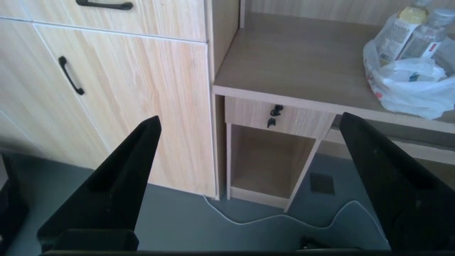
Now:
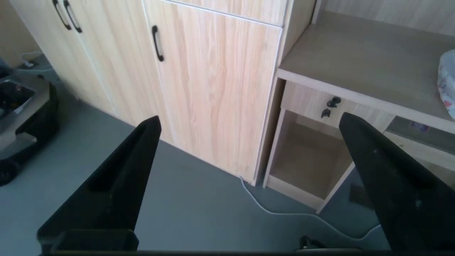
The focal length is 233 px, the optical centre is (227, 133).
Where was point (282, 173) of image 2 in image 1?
[243, 182]
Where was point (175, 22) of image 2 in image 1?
[85, 50]
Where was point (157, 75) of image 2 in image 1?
[81, 109]
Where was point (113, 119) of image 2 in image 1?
[45, 161]
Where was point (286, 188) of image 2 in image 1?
[250, 195]
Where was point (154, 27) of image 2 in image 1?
[61, 58]
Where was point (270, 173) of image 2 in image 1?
[232, 185]
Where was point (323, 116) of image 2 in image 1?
[269, 125]
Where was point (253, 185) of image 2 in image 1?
[217, 199]
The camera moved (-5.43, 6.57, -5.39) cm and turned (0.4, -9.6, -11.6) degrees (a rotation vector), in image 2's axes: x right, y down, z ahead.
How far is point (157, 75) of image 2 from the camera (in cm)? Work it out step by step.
Match in image 1: (81, 109)
Lens distortion: small
With the camera's turn undone = (81, 109) rotated by (-0.4, 9.6, 11.6) degrees = (137, 90)
Disparity in x = 137 - 157 = -20 px
Pixels from centre = 137 - 227 = -90 px
Depth = (focal length * move right - pixels from centre * move ahead) / disparity = (233 * (-5.43) - (-90) * (-5.39)) / (-20) = (-1265.19 - 485.1) / (-20) = -1750.29 / (-20) = 87.5 cm
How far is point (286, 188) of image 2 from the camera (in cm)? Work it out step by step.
Match in image 1: (250, 195)
Lens distortion: small
With the camera's turn undone = (250, 195) rotated by (-0.4, 9.6, 11.6) degrees = (277, 206)
Disparity in y = 206 - 188 = 18 px
Pixels from centre = 206 - 133 = 73 px
Depth = (focal length * move down - pixels from centre * move ahead) / disparity = (233 * 6.57 - 73 * (-5.39)) / 18 = (1530.81 - (-393.47)) / 18 = 1924.28 / 18 = 106.9 cm
